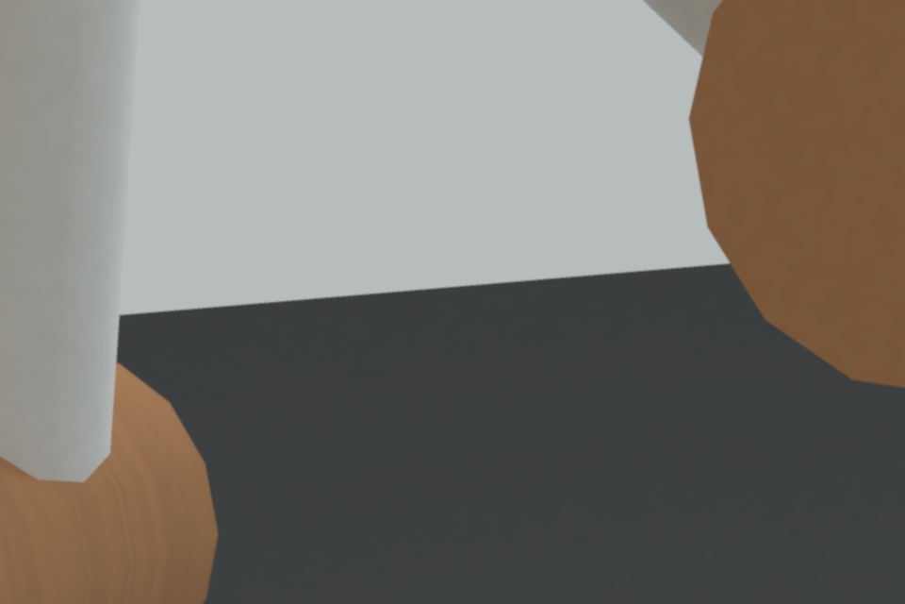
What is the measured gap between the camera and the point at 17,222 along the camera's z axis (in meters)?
0.803

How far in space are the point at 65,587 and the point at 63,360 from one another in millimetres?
55

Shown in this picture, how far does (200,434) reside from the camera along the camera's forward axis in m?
4.802

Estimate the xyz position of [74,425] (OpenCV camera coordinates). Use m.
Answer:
(-0.093, 0.030, 0.826)

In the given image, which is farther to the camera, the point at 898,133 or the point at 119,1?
the point at 119,1

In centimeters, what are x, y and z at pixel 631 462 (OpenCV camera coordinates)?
(24.9, 22.4, 468.9)

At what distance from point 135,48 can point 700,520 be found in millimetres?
3627

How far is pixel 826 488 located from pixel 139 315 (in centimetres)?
144.7

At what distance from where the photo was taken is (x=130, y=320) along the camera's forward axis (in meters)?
5.533

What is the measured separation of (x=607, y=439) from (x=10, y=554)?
4.026 m

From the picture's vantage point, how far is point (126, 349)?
532.3 cm

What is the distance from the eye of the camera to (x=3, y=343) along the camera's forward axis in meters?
0.810

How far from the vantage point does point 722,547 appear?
4281 millimetres

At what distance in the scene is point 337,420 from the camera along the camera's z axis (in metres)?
4.897

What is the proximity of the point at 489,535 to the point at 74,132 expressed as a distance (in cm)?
353.4

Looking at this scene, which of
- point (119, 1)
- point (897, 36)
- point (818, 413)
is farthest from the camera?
point (818, 413)

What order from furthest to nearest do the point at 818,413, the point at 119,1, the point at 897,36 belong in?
the point at 818,413
the point at 119,1
the point at 897,36

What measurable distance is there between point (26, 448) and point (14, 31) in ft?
0.339

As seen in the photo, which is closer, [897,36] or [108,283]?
[897,36]

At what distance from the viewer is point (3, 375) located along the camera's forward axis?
2.665 feet

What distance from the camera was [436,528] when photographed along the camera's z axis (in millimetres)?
4344

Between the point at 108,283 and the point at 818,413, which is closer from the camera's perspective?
the point at 108,283

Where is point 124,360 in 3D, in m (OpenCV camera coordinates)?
(-0.511, 0.090, 5.252)
